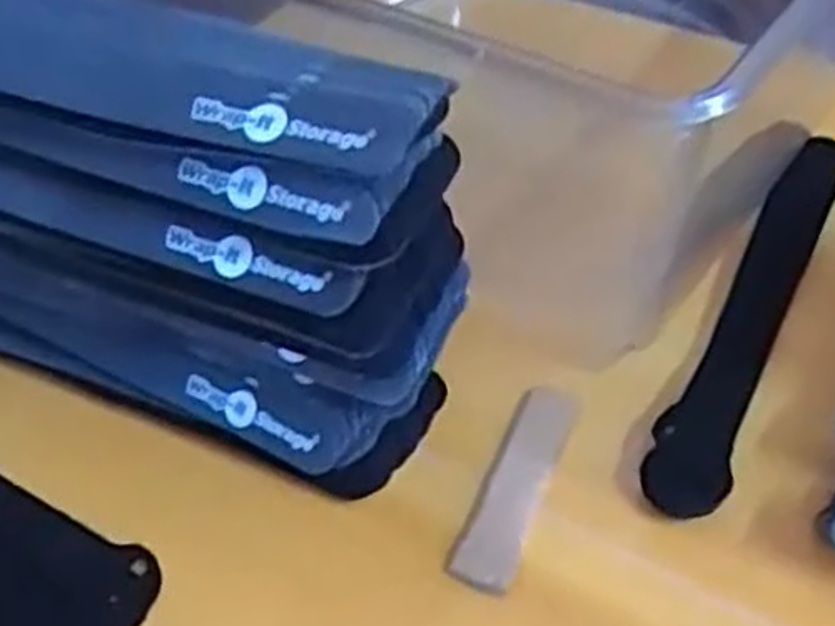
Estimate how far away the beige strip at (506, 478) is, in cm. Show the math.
Endpoints: (563, 391), (473, 588)
True size ~ 7.7 cm
Apparent size = sqrt((563 - 473)**2 + (588 - 391)**2) = 217 px
Focal length ~ 1110 px
Distance = focal length * true size / apparent size = 1110 * 7.7 / 217 = 39.4 cm
